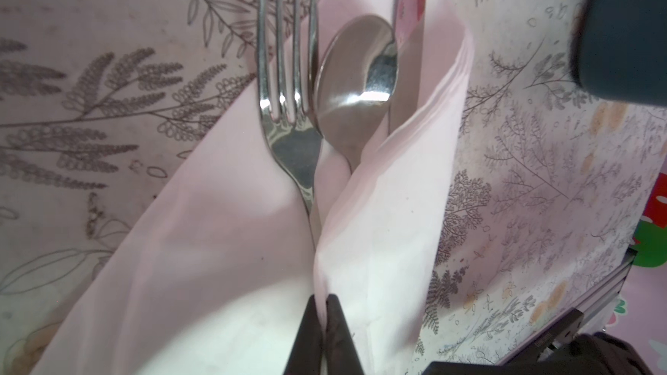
The planar move that aligns the end effector with the fork at (293,143) is 1.1 cm to the left and 5.1 cm up.
In the gripper's frame, the paper napkin at (214,258)'s up/down displacement from the approach line is 1.8 cm up.
Depth-wise, along the approach, the fork at (293,143) lies in front of the fingers by 2.7 cm.
The left/right gap between the gripper fingers and the paper napkin at (214,258) measures 3.9 cm to the left.
